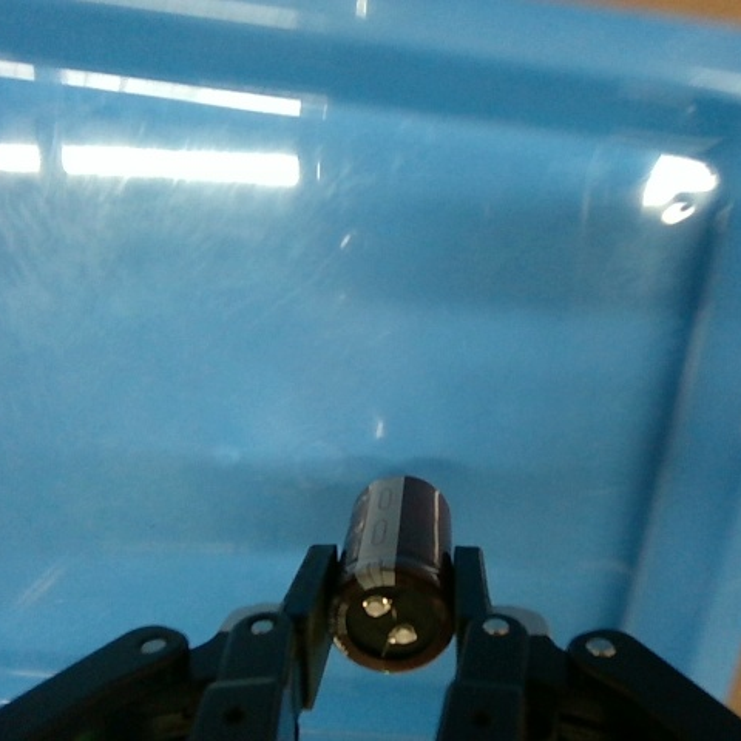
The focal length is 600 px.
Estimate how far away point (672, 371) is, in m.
0.189
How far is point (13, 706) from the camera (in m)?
0.094
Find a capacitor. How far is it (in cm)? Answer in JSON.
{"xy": [392, 605], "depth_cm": 13.4}
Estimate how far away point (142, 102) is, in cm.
16.1
